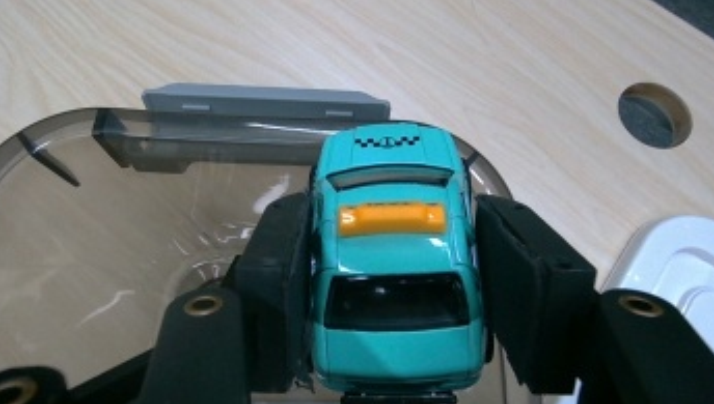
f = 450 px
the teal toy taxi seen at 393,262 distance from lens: 86 mm
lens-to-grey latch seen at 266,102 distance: 156 mm
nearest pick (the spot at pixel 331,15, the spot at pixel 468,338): the spot at pixel 468,338
